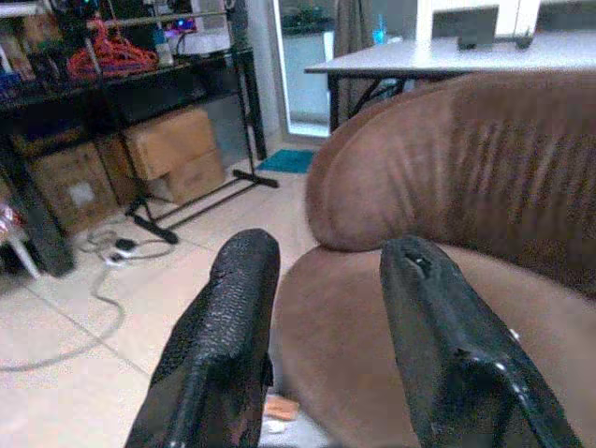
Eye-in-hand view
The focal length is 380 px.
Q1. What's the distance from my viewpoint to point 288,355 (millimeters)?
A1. 692 mm

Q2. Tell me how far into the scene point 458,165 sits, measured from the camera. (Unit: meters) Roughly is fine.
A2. 0.83 m

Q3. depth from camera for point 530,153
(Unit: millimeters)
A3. 743 mm

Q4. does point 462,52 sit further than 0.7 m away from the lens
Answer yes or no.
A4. Yes

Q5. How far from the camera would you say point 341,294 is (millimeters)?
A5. 748 mm

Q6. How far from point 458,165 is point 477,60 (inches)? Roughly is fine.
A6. 15 in

